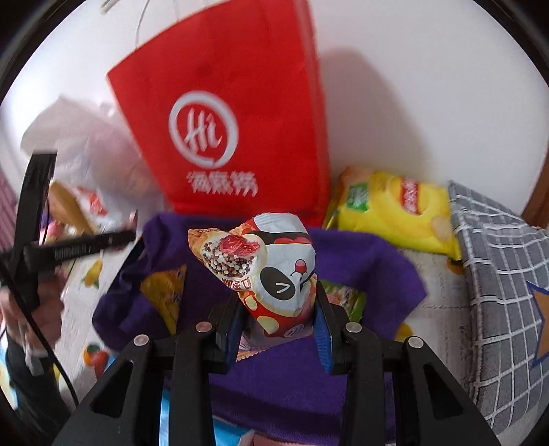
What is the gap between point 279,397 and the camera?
0.491ft

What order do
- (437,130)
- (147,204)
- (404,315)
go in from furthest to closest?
(147,204) > (437,130) > (404,315)

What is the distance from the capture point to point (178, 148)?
205mm

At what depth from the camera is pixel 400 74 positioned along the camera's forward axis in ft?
0.578

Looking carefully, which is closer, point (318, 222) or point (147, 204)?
point (318, 222)

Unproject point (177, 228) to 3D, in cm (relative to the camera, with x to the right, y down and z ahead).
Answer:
(-15.4, -0.7, 29.8)

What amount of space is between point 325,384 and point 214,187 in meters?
0.237

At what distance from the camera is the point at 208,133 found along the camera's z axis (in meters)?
0.181

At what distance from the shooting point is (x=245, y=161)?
0.195m

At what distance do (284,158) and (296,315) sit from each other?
0.138 m

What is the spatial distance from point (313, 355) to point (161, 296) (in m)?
0.166

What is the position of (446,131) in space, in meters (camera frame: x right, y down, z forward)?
(0.241, -0.146, 0.204)

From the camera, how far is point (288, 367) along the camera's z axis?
0.167m

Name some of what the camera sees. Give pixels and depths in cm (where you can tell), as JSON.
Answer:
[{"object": "yellow snack", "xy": [165, 295], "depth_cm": 19.7}, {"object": "yellow chip bag", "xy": [395, 209], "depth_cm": 22.4}, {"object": "purple basket", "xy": [371, 261], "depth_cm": 20.4}, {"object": "grey checked cushion", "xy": [498, 274]}, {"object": "green packet", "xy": [343, 295], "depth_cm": 17.2}]

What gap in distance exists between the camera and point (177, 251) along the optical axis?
0.285 meters

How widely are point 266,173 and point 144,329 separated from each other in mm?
239

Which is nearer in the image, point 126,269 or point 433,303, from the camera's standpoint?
point 433,303

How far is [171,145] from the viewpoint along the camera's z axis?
0.671ft
